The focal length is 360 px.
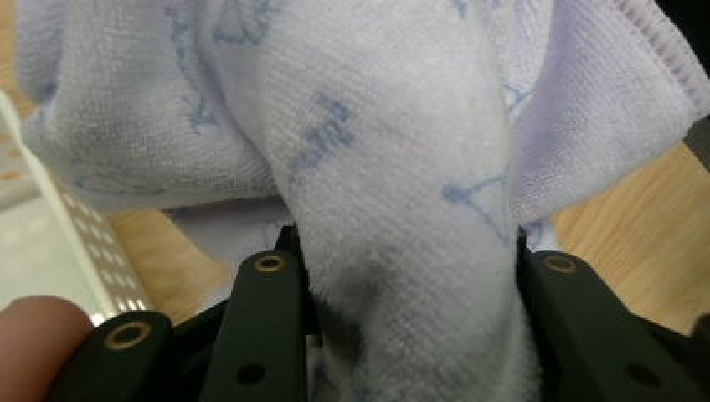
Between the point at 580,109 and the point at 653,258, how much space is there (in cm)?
30.5

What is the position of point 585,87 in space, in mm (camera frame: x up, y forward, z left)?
(24, 75, -48)

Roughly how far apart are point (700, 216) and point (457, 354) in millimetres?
395

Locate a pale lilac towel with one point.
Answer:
(377, 168)

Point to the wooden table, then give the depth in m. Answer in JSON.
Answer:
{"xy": [637, 226], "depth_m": 0.304}

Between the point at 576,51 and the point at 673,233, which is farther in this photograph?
the point at 673,233

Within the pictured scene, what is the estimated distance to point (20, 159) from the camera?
20.4 cm

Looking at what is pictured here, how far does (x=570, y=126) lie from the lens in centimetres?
7.8

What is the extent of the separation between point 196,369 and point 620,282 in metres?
0.327

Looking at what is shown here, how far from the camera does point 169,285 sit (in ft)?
0.731

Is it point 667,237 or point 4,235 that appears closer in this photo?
point 4,235

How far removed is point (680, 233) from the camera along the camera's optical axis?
310 millimetres

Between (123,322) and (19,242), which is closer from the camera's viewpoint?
(123,322)

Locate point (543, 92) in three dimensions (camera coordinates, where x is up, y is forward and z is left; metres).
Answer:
(0.023, 0.077, -0.040)

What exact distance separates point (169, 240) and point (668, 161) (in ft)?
1.381

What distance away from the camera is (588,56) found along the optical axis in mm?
74

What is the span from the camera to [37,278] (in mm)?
213

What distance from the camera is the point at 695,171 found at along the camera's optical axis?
1.092ft

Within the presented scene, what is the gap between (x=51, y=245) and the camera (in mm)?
219
